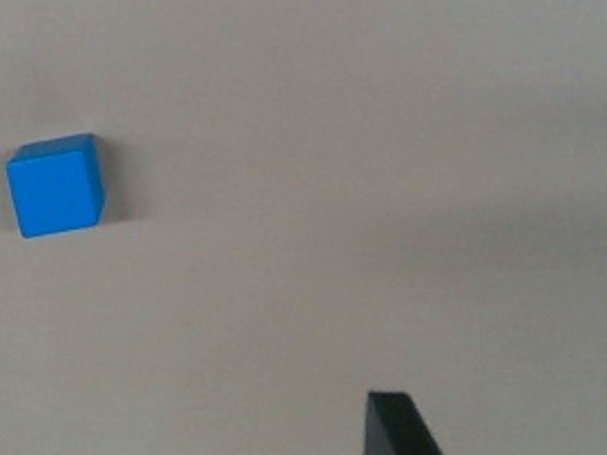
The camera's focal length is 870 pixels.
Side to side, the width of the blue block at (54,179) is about 2.1 in.
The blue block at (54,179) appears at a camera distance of 20.7 in.
